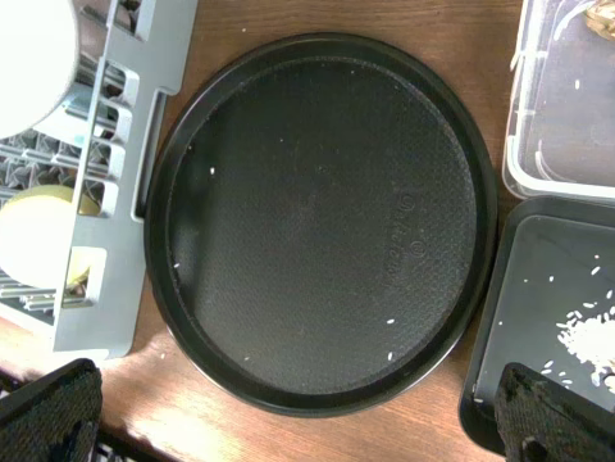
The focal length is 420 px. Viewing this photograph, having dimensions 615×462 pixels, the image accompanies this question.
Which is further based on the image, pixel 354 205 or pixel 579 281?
pixel 354 205

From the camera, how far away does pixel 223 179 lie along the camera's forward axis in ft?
1.490

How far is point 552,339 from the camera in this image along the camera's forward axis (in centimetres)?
32.3

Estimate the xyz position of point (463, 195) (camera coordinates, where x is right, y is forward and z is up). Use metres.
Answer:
(0.132, 0.356, 0.030)

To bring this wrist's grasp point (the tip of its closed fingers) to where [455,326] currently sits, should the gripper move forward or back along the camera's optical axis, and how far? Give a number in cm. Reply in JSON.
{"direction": "forward", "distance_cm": 24.7}

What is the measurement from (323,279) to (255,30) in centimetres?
28.2

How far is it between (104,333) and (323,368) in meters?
0.249

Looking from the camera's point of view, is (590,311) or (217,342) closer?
(590,311)

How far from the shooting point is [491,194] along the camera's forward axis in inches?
13.30

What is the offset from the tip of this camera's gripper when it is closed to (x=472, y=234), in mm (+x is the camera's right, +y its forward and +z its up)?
(141, 257, 32)

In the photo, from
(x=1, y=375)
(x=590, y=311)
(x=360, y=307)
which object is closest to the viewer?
(x=590, y=311)

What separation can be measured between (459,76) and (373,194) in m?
0.127

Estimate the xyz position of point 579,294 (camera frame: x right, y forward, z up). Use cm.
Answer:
(20.6, 31.9, -4.8)

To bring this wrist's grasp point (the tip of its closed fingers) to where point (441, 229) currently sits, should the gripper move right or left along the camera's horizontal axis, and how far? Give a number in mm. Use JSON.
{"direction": "right", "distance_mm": 118}

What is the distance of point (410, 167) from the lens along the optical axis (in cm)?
37.5

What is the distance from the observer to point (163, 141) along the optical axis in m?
0.485

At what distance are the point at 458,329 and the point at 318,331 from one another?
5.05 inches

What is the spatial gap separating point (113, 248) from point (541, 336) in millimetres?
416

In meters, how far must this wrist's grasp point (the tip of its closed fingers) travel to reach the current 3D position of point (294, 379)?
0.331

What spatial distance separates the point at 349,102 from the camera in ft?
1.318

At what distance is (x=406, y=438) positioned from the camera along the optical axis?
36.3 cm

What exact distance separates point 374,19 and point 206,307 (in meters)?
0.340

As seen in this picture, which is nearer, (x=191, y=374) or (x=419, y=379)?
(x=419, y=379)

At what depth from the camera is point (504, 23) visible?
355 millimetres

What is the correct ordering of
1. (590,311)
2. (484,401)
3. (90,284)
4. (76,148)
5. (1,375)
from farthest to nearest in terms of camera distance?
1. (1,375)
2. (76,148)
3. (90,284)
4. (484,401)
5. (590,311)

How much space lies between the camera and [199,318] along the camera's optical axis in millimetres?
456

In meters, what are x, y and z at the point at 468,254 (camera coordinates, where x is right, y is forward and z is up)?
(0.135, 0.352, -0.020)
